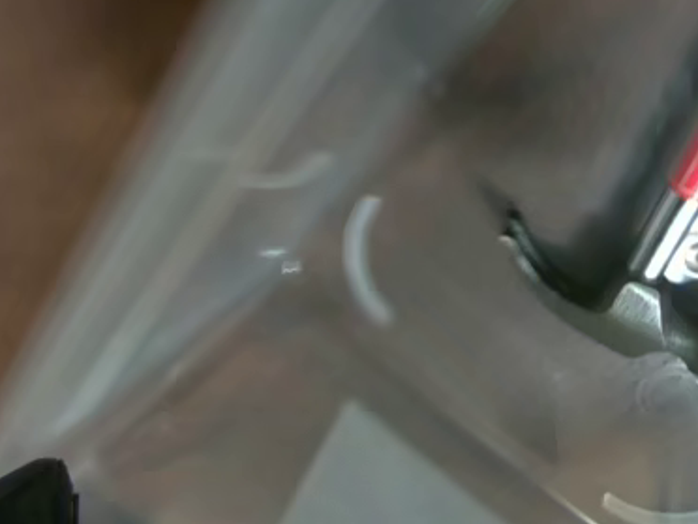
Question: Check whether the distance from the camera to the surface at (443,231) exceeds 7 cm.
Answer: Yes.

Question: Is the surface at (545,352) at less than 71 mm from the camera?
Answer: No.

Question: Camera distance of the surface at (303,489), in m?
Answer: 0.233 m.

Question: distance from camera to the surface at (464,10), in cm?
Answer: 14.6 cm.

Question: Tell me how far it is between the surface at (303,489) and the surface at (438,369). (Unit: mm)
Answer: 81 mm.

